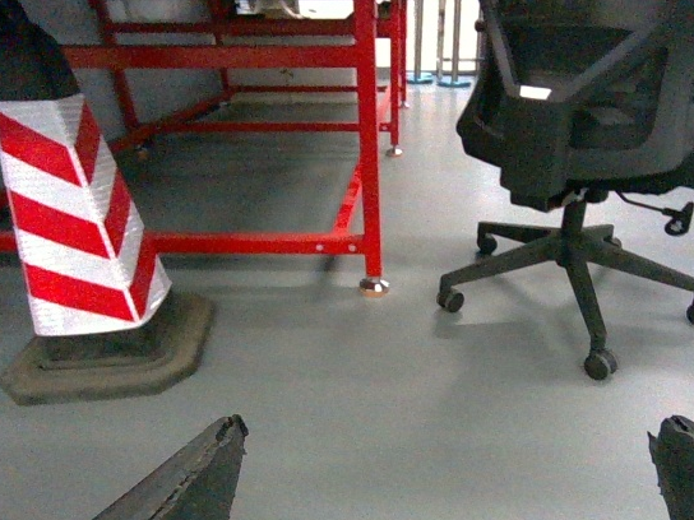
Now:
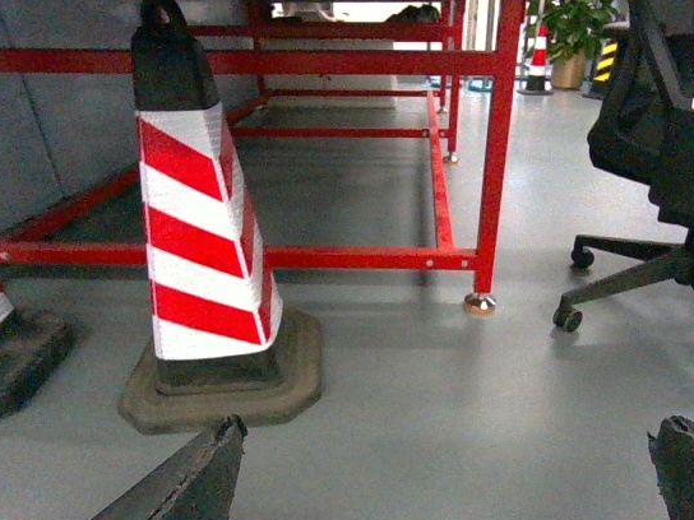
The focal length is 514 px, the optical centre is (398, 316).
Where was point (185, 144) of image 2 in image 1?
[38, 132]
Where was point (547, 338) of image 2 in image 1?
[431, 318]
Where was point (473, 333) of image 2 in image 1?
[362, 313]
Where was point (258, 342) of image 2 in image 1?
[131, 319]
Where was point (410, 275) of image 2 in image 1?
[316, 261]
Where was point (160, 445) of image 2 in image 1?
[35, 416]
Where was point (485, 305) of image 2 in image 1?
[379, 288]
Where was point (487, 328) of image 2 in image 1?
[377, 308]
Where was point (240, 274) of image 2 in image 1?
[106, 255]
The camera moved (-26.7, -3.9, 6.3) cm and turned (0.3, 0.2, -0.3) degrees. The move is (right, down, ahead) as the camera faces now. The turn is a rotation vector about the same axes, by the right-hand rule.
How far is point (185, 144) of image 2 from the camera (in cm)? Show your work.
Match in image 1: (38, 132)
Lens distortion: small
Corrected for the turn = (38, 132) rotated by (-0.3, -0.2, 0.3) degrees = (37, 133)
Shift in x = 37 - 185 = -148 px
Pixels from centre = 37 - 398 = -361 px
Depth = (focal length * move right - pixels from centre * move ahead) / shift = (514 * (-26.7) - (-361) * 6.3) / (-148) = (-13723.8 - (-2274.3)) / (-148) = -11449.5 / (-148) = 77.4 cm
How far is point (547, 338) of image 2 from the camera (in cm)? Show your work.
Match in image 1: (431, 318)
Lens distortion: small
Corrected for the turn = (431, 318) rotated by (-0.3, -0.2, 0.3) degrees = (429, 321)
Shift in x = 429 - 547 = -118 px
Pixels from centre = 429 - 398 = 31 px
Depth = (focal length * move right - pixels from centre * move ahead) / shift = (514 * (-26.7) - 31 * 6.3) / (-118) = (-13723.8 - 195.3) / (-118) = -13919.1 / (-118) = 118.0 cm
